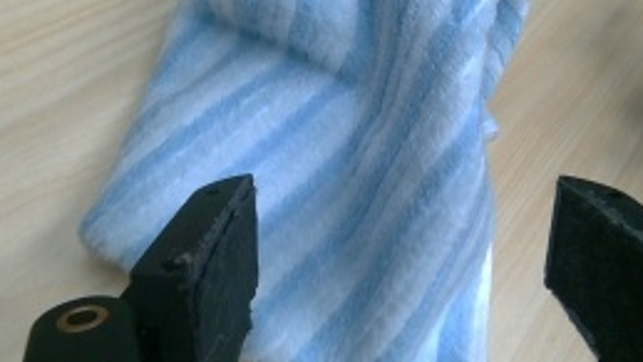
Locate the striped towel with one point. (366, 132)
